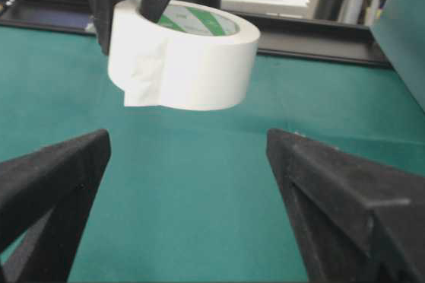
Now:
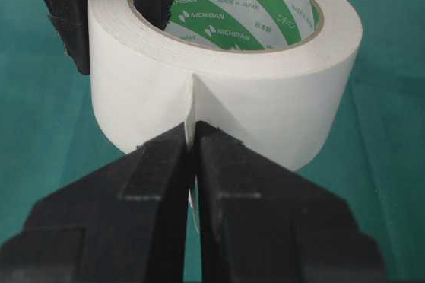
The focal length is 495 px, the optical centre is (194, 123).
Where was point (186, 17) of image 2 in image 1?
hidden
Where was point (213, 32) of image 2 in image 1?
hidden
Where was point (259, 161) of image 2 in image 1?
on the gripper
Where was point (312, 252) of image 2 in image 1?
on the gripper
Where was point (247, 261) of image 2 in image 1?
on the gripper
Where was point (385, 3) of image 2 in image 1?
[316, 91]
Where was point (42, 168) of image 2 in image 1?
hidden
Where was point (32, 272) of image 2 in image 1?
on the gripper
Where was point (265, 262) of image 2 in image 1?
on the gripper
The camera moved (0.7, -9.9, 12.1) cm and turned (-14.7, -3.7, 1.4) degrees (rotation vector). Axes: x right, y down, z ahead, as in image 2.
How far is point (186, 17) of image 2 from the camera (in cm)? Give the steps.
In image 1: hidden, so can't triangulate
Estimated depth ≈ 21.7 cm
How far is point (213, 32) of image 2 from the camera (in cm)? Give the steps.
In image 1: hidden, so can't triangulate
Estimated depth ≈ 22.3 cm
